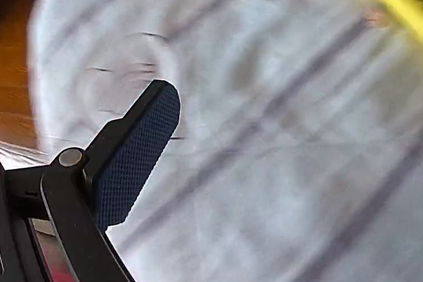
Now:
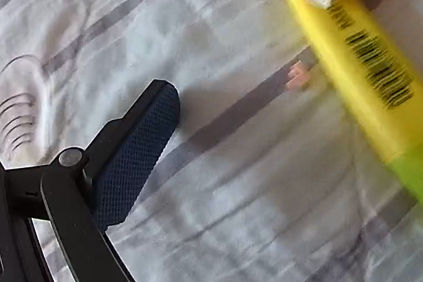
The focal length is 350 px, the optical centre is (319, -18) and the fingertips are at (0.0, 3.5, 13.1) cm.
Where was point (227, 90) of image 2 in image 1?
[327, 32]
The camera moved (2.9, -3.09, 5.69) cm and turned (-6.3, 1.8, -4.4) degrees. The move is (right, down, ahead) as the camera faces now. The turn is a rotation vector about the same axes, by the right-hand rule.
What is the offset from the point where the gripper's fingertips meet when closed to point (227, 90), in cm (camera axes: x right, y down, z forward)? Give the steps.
In image 1: (327, 32)
Lens distortion: small
Without the rotation = (327, 32) rotated by (6.3, -1.8, 4.4) degrees = (314, -7)
Shift in y = -7 - 90 = -97 px
Pixels from centre = -7 - (-18) = 11 px
Depth = (focal length * move down - pixels from centre * move ahead) / shift = (350 * (-3.09) - 11 * 5.69) / (-97) = (-1081.5 - 62.59) / (-97) = -1144.09 / (-97) = 11.8 cm
Right of the camera ~ -3.3 cm
Down from the camera ~ 3.9 cm
Offset = (right, down, depth) - fingertips = (-3.3, 3.9, 11.8) - (0.0, 3.5, 13.1) = (-3.3, 0.4, -1.3) cm
If I closed now, would that point be between the fingertips? maybe
